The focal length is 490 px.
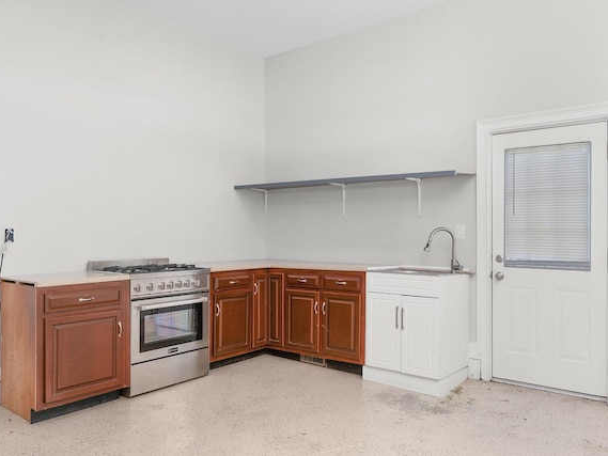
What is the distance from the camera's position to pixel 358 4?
432 cm

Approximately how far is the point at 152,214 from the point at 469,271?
2.84m

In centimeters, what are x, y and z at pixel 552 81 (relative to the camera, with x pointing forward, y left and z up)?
(378, -190, 112)

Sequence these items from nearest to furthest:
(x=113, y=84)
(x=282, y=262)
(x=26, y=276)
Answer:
(x=26, y=276), (x=113, y=84), (x=282, y=262)

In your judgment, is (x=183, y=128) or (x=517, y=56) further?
(x=183, y=128)

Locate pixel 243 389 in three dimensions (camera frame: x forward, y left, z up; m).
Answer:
(3.79, 0.47, -1.25)

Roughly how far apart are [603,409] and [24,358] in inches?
154

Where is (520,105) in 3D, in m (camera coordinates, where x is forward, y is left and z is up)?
(3.92, -1.72, 0.98)

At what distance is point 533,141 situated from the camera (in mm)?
3894

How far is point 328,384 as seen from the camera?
3.93m

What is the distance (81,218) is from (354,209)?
8.20ft

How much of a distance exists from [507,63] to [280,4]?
1.98 metres

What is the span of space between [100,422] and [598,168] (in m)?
3.87

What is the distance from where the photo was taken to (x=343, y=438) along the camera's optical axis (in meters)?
2.90

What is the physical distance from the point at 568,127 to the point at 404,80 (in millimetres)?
1483

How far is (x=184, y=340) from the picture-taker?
12.9 feet

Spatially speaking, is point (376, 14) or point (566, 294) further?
point (376, 14)

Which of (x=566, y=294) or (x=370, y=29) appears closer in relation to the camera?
(x=566, y=294)

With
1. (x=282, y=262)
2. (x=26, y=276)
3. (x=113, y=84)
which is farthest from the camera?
(x=282, y=262)

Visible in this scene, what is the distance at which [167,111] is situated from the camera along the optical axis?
4.59 metres

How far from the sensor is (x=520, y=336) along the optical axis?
395 cm

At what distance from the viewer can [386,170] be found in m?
4.71

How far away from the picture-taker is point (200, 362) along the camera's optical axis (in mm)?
4053
